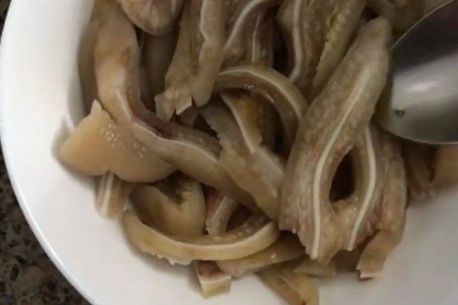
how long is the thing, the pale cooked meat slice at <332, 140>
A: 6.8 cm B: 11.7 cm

A

